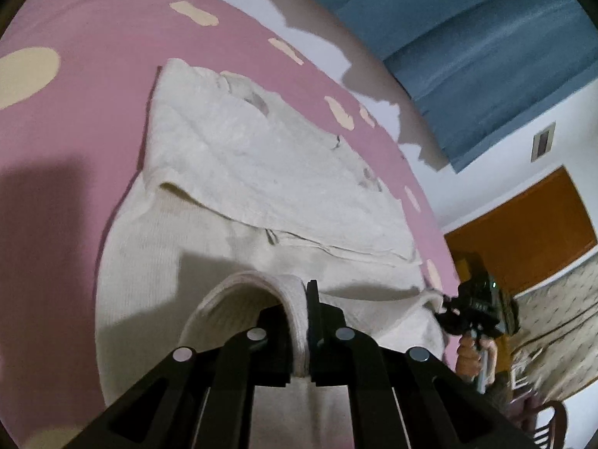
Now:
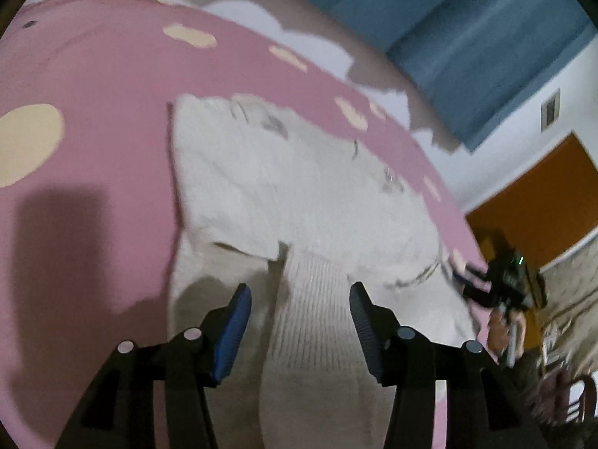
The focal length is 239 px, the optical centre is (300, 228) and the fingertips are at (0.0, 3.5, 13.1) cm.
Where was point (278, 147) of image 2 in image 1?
[256, 121]
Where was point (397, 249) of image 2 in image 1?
[366, 240]
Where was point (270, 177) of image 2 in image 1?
[241, 143]
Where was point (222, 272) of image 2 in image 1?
[170, 219]
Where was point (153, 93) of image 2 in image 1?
[148, 53]
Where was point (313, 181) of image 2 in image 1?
[285, 159]
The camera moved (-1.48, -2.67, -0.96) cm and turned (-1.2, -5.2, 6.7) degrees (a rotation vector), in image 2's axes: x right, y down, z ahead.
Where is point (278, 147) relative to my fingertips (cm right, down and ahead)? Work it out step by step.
Same point in image 1: (256, 121)
Lens distortion: too large to triangulate
Depth by eye ≈ 23.5 cm
Right of the camera ≈ -2.3 cm
Down from the camera ≈ -8.3 cm
Offset = (right, down, depth) - fingertips = (-2.3, -8.3, 23.5) - (0.0, 3.5, 13.1) = (-2.3, -11.8, 10.4) cm
Between the fingers? no
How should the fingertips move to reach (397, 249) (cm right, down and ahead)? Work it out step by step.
Same point in image 1: (366, 240)
Lens distortion: small
Without the rotation = (366, 240) rotated by (1.2, 5.2, -6.7) degrees = (391, 226)
Disparity in y = 226 - 249 = -23 px
Pixels from centre = 226 - 228 = -2 px
Depth = (focal length × move down - pixels from centre × move ahead) / disparity = (239 × (-2.67) - (-2) × (-0.96)) / (-23) = (-638.13 - 1.92) / (-23) = -640.05 / (-23) = 27.8 cm
Right of the camera ≈ 12.0 cm
Down from the camera ≈ 2.5 cm
Offset = (right, down, depth) - fingertips = (12.0, 2.5, 27.8) - (0.0, 3.5, 13.1) = (12.0, -1.0, 14.7) cm
Between the fingers? no
